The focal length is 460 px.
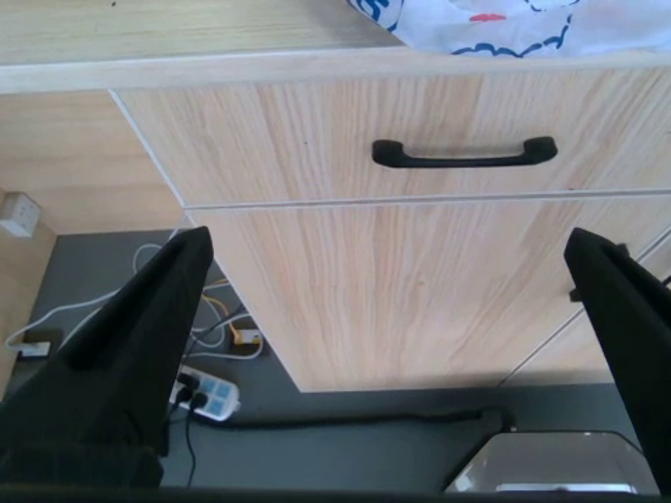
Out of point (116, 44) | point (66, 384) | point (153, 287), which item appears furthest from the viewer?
point (116, 44)

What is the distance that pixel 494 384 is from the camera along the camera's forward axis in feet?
3.208

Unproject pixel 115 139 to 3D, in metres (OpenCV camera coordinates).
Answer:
(-0.434, -0.222, 0.938)

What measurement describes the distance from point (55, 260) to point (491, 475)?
111.1 cm

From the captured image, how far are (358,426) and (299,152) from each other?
800 millimetres

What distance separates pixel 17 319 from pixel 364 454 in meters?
0.840

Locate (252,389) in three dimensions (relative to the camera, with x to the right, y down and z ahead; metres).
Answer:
(-0.184, 0.304, 1.032)

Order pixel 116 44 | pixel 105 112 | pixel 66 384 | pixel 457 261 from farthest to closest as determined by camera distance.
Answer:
pixel 105 112 → pixel 457 261 → pixel 116 44 → pixel 66 384

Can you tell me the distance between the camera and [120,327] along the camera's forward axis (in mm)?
93

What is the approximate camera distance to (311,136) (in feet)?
1.022

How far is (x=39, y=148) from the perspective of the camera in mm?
966

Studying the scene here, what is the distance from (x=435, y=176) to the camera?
350 mm

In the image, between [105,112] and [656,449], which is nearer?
[656,449]

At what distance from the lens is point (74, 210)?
44.72 inches

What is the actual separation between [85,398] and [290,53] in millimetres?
224

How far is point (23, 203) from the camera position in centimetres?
108.7

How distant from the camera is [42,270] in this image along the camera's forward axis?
1169 millimetres

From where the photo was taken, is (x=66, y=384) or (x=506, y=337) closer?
(x=66, y=384)

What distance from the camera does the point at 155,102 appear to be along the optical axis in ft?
0.937

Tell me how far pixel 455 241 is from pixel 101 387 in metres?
0.389

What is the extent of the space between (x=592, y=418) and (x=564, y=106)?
2.965 feet

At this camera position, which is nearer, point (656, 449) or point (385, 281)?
point (656, 449)

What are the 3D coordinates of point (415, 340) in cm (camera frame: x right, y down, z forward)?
(12.0, 13.3, 68.9)
